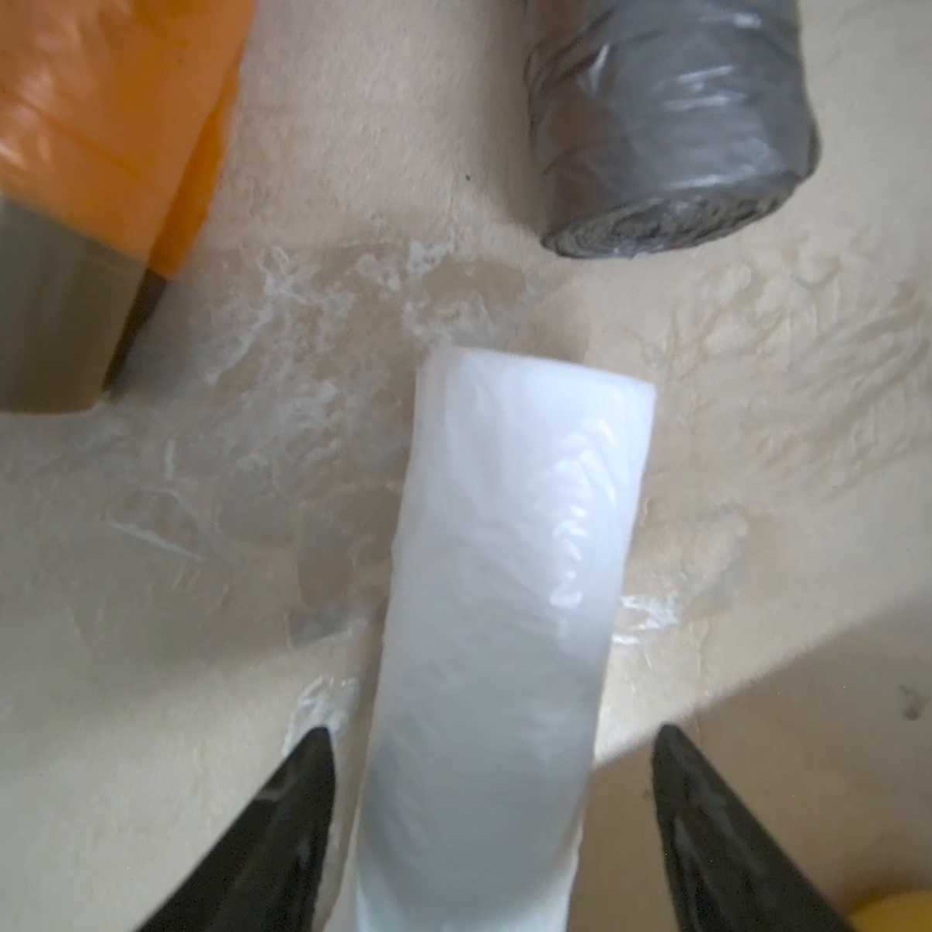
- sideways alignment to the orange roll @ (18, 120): left 6.3 cm
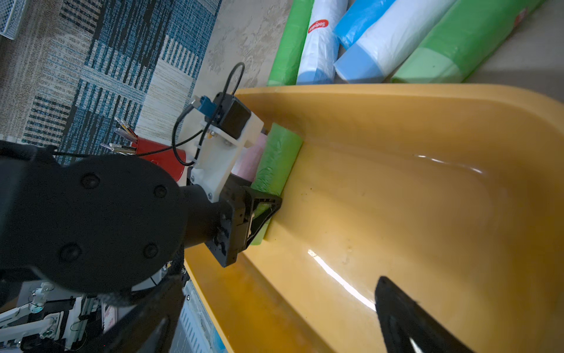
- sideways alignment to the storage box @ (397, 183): right 11.1 cm
